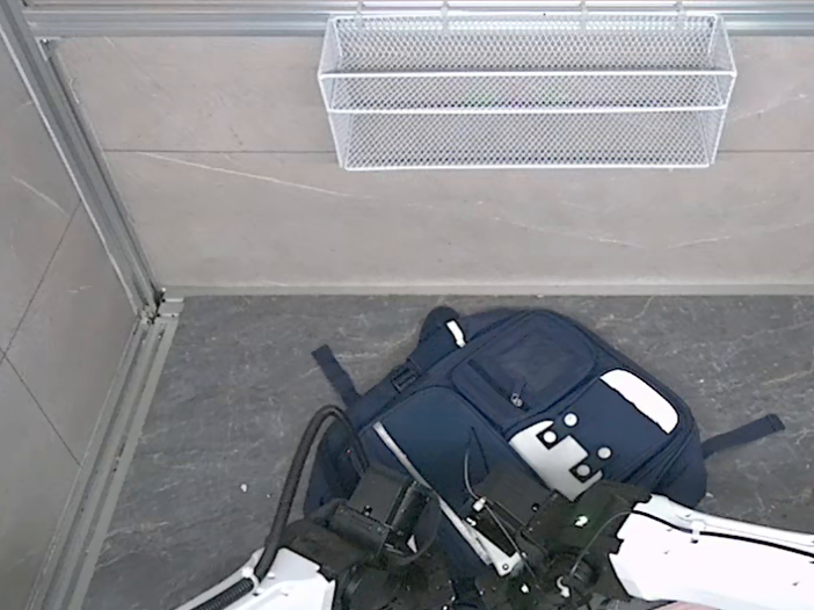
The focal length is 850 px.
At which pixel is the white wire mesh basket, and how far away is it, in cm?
(658, 96), 90.6 cm
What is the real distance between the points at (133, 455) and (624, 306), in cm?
68.5
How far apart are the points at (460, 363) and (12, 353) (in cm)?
51.0
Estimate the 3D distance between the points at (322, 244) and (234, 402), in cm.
25.5
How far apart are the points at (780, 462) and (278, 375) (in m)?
0.665
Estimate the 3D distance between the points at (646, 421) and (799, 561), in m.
0.477
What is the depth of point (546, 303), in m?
1.227
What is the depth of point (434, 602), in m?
0.784
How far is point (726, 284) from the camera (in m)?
1.273
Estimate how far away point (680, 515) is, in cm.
60.2
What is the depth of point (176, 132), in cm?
106.8
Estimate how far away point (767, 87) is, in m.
1.018
